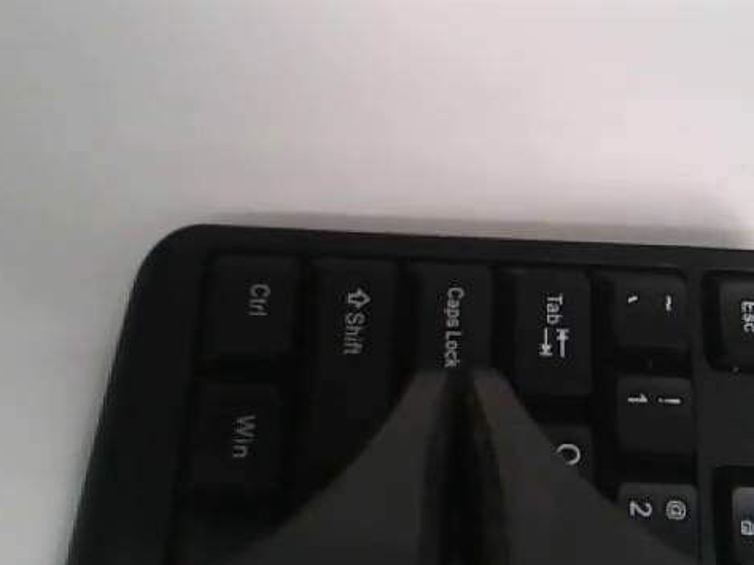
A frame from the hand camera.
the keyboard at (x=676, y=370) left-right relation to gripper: Right
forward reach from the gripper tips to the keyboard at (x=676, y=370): 0.03 meters
